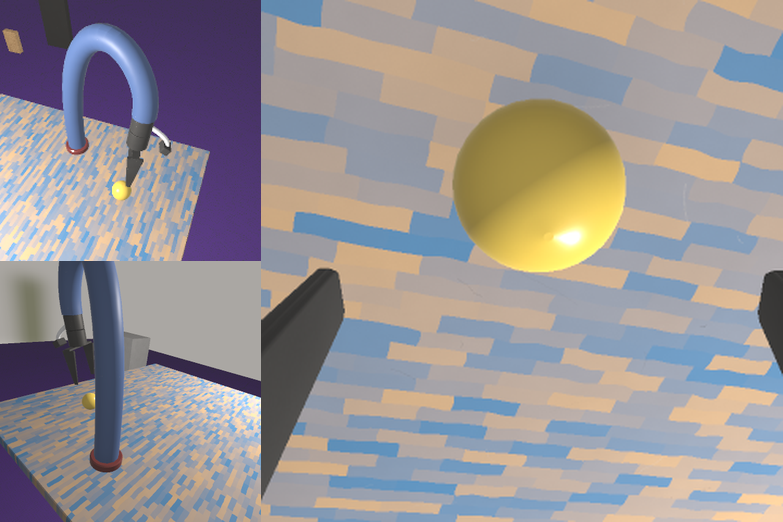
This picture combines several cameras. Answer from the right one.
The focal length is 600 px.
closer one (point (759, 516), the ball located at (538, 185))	the ball located at (538, 185)
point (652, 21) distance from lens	8.9 inches
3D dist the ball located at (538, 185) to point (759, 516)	15.6 inches
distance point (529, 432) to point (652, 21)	10.1 inches
